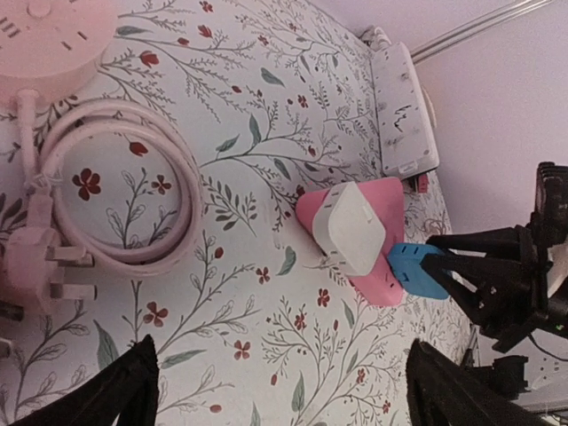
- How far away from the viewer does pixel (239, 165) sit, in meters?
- About 0.221 m
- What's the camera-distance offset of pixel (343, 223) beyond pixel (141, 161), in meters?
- About 0.051 m
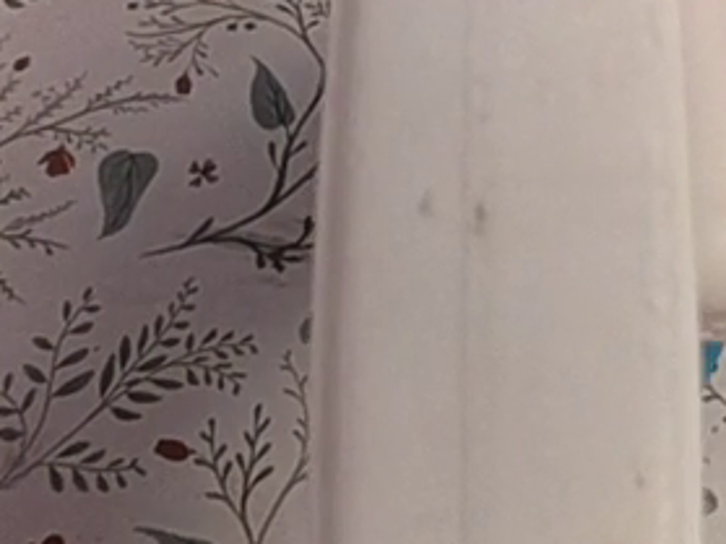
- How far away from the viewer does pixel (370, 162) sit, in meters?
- About 0.066 m
